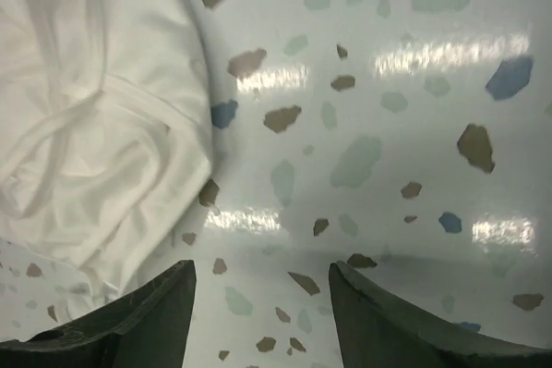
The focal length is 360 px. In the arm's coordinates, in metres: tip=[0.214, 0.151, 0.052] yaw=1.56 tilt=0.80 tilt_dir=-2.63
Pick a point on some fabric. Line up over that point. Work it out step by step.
Fabric: pixel (87, 99)
Spot straight below the gripper: (296, 247)
Offset right in the image ~ -0.107 m
Offset up in the image ~ 0.074 m
Image right, in the arm's axes = (cos(yaw), sin(yaw)) = (cos(1.56), sin(1.56)) = (0.011, 1.000)
Image up, in the arm's axes = (-sin(yaw), cos(yaw)) = (-1.000, 0.011)
Move = offset right * image right + offset up * image up = -0.107 * (0.011, 1.000) + 0.074 * (-1.000, 0.011) = (-0.075, -0.106) m
Goal = tip + move = (0.214, 0.151) + (-0.075, -0.106) = (0.139, 0.045) m
Length of the move = sqrt((-0.075)**2 + (-0.106)**2) = 0.130 m
Lined up already (within 0.02 m)? 0.130 >= 0.02, so no
